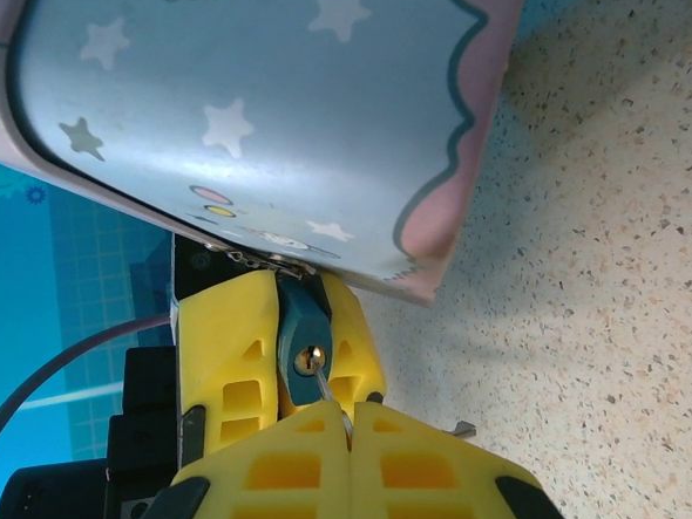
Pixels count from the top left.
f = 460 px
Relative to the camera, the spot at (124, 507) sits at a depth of 5.9 inches.
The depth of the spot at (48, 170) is 2.7 inches.
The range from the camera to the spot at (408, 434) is 3.0 inches.
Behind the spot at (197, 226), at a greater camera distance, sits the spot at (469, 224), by 6.3 inches.
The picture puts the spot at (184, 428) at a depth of 4.6 inches.
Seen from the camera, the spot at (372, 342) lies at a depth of 5.3 inches.
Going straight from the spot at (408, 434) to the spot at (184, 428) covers 2.7 inches.
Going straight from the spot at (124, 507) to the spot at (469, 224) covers 8.2 inches.
